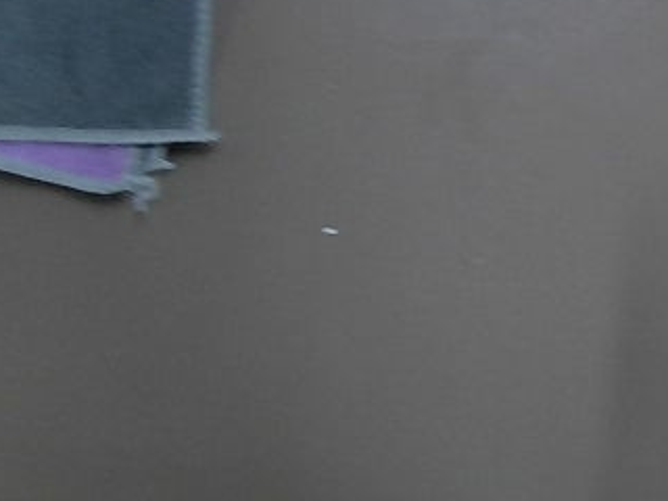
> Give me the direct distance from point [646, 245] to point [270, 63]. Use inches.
6.8
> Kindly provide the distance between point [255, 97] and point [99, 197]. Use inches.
2.9
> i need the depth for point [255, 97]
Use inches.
15.7
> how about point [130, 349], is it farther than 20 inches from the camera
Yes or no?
No.
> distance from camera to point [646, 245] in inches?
15.5
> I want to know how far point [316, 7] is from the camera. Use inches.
15.8
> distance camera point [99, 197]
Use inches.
15.7
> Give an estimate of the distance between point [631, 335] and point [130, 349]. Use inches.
8.0
